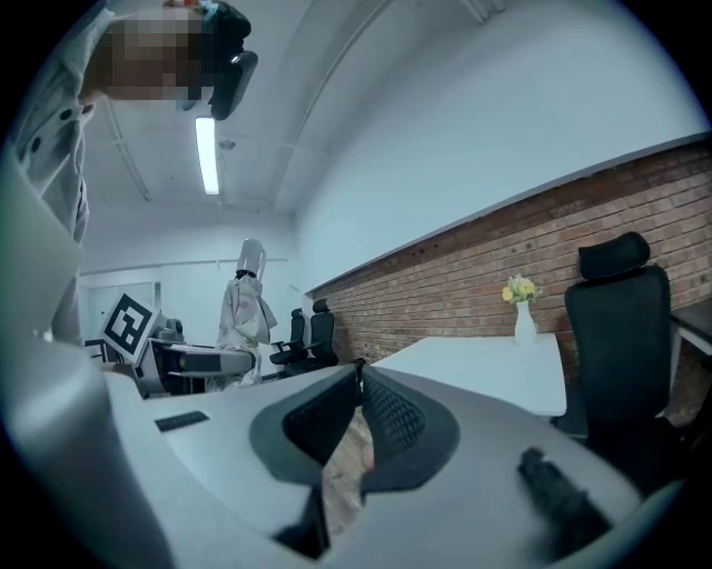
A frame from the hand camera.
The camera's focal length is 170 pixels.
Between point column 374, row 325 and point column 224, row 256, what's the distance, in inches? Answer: 110.8 in
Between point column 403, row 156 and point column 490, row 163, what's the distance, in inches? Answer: 24.9 in
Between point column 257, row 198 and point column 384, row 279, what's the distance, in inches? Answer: 114.2 in
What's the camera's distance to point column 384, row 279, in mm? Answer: 1520 mm
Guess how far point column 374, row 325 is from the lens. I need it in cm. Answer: 168.3 cm
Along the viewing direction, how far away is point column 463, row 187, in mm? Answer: 747 mm
